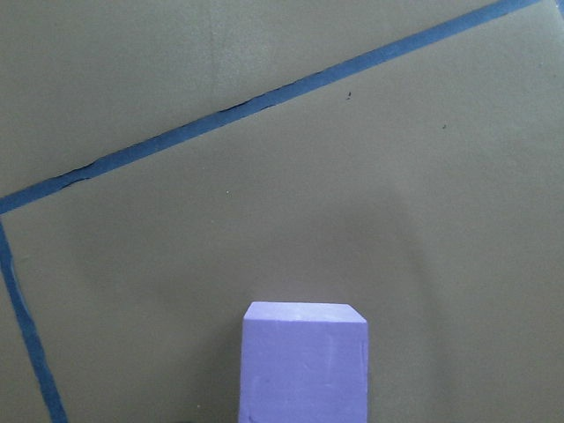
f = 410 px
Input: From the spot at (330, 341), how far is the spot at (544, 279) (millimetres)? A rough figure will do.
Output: around 157 mm
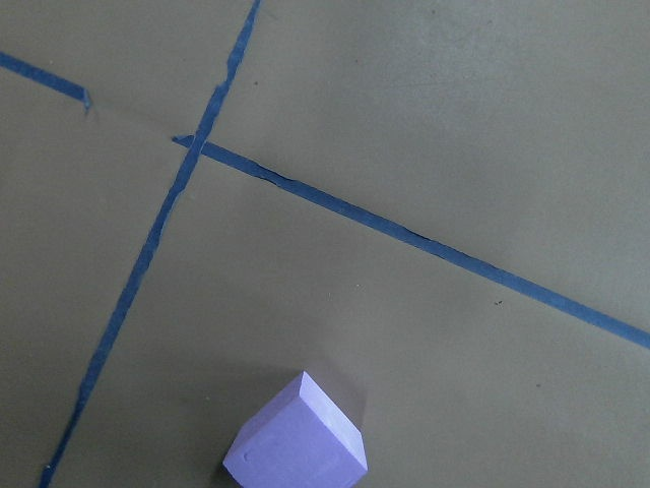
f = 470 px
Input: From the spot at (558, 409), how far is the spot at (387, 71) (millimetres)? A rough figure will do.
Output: around 269 mm
